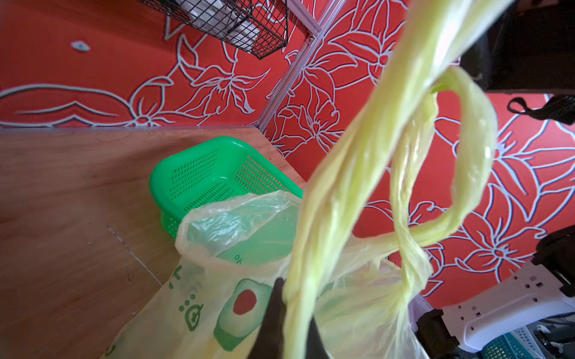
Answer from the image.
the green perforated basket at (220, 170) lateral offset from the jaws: 16.6 cm left
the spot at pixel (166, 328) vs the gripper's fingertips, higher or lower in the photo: lower
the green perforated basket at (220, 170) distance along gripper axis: 36.5 cm
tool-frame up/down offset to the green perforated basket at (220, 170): 11.9 cm down
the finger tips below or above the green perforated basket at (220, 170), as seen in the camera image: below
